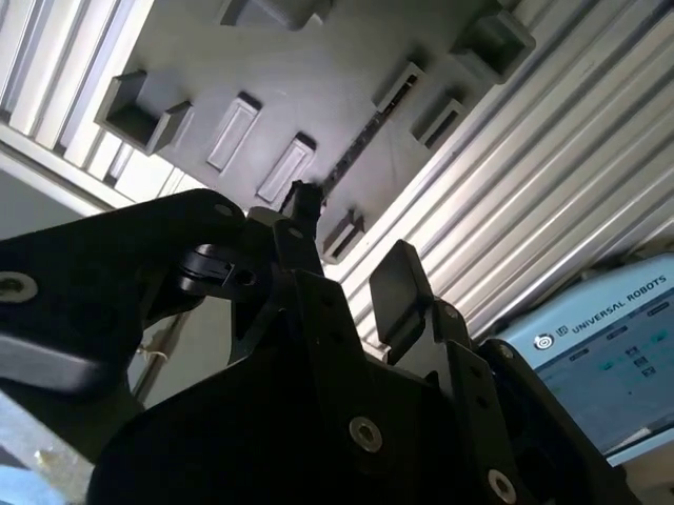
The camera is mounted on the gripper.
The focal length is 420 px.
Could you tell me how far apart the spot at pixel (380,126) and the spot at pixel (565,208) really are?
A. 8 cm
B. 17 cm
C. 35 cm
D. 76 cm
B
Would you say the spot at pixel (133,219) or the spot at pixel (620,94) is farther from the camera?
A. the spot at pixel (620,94)
B. the spot at pixel (133,219)
A
Which of the spot at pixel (506,409) and the spot at pixel (565,208) is the camera farther from?
A. the spot at pixel (506,409)
B. the spot at pixel (565,208)
B
Say the depth of the spot at pixel (80,153).
A. 63 cm
B. 31 cm
B
Tell me the distance from the camera to the spot at pixel (336,174).
A. 31 cm
B. 65 cm
C. 285 cm
D. 136 cm
A
Q: distance between the spot at pixel (506,409) and the spot at pixel (620,94)?
A. 61 cm
B. 29 cm
B
